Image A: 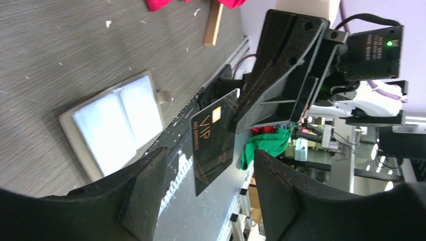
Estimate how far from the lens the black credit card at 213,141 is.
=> Approximately 16.9 cm.
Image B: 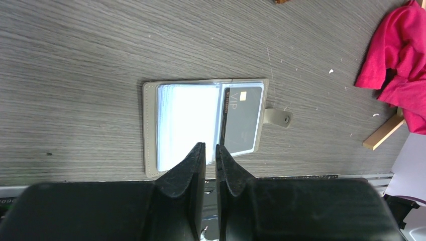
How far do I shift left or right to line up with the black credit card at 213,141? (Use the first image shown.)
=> Just about 0.3 cm right.
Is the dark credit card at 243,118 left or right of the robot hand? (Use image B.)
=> Going by the photo, right.
